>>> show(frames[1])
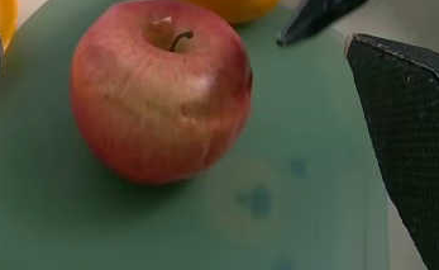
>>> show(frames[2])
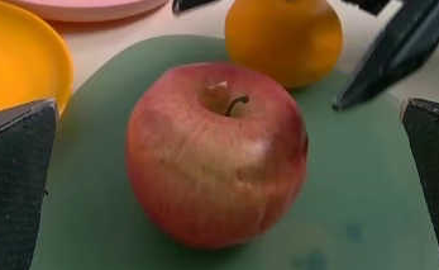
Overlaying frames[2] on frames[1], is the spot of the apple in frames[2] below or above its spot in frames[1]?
below
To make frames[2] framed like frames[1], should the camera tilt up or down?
down
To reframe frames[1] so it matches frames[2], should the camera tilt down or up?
up
